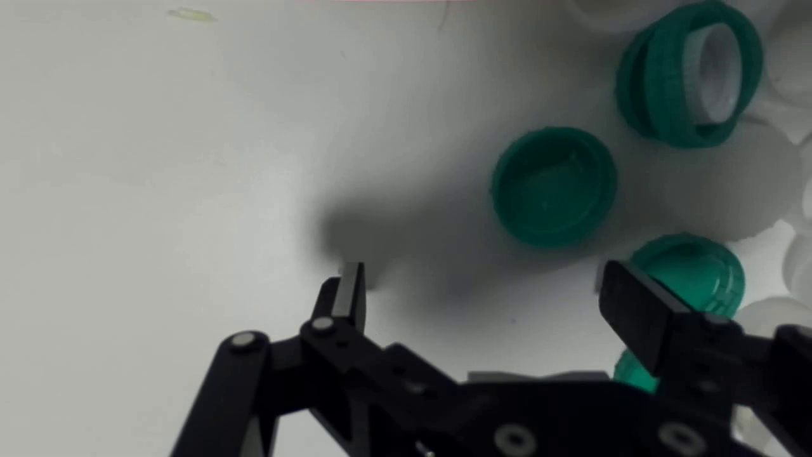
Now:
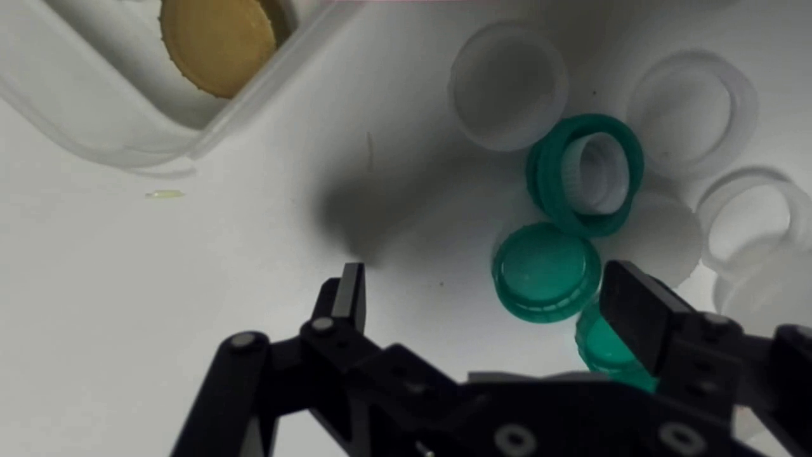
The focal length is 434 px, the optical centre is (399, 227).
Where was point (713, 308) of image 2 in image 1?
[782, 273]
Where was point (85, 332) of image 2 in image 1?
[66, 173]
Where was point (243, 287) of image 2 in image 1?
[262, 150]
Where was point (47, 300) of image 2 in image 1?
[27, 124]
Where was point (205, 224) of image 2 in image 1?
[234, 63]
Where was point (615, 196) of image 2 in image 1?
[723, 106]
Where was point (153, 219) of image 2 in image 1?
[173, 45]
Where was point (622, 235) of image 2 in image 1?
[710, 163]
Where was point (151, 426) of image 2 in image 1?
[124, 302]
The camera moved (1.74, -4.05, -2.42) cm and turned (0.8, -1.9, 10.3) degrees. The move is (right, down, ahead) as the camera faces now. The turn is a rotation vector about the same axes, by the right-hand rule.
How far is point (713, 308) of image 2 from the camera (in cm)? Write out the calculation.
In image 1: (782, 273)
Lens distortion: small
Corrected for the turn = (782, 273) rotated by (-0.8, 1.9, -10.3) degrees = (811, 208)
Parallax in y = 208 - 308 = -100 px
Pixels from centre = 208 - 227 = -19 px
Depth = (focal length * move down - pixels from centre * move ahead) / parallax = (434 * (-4.05) - (-19) * (-2.42)) / (-100) = (-1757.7 - 45.98) / (-100) = -1803.68 / (-100) = 18.0 cm
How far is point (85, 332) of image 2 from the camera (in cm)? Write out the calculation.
In image 1: (66, 173)
Lens distortion: small
Corrected for the turn = (66, 173) rotated by (-0.8, 1.9, -10.3) degrees = (85, 238)
Parallax in y = 238 - 332 = -94 px
Pixels from centre = 238 - 227 = 11 px
Depth = (focal length * move down - pixels from centre * move ahead) / parallax = (434 * (-4.05) - 11 * (-2.42)) / (-94) = (-1757.7 - (-26.62)) / (-94) = -1731.08 / (-94) = 18.4 cm
